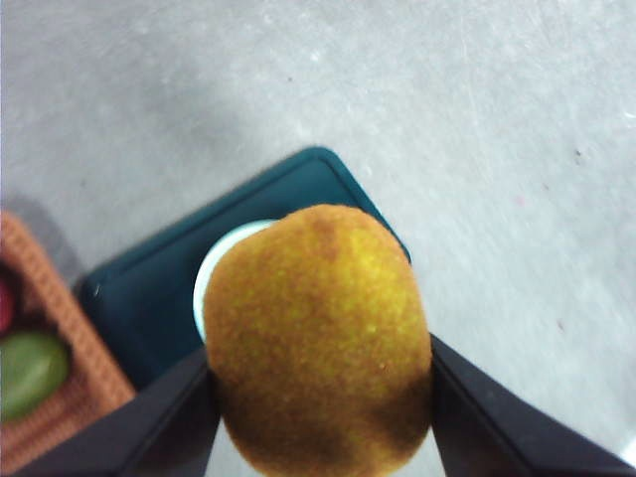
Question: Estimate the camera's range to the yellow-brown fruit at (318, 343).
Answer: 10 cm

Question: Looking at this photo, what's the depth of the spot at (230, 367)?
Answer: 10 cm

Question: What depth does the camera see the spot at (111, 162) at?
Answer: 42 cm

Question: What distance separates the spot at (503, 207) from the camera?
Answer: 47 cm

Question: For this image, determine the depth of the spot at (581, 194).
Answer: 49 cm

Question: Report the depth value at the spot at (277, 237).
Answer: 10 cm

